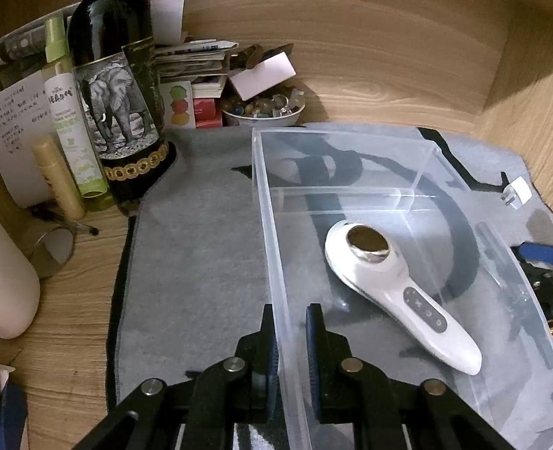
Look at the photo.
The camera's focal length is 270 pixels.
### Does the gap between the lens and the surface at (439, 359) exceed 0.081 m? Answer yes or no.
yes

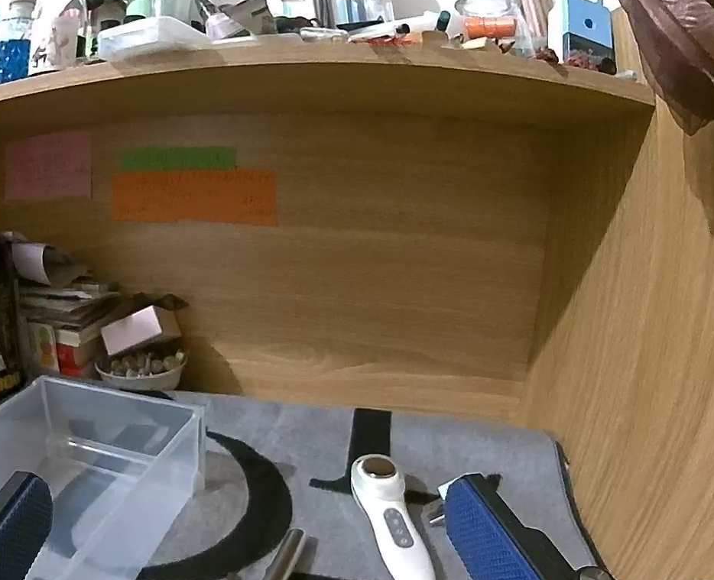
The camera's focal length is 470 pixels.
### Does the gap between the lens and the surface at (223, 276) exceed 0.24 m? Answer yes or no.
yes

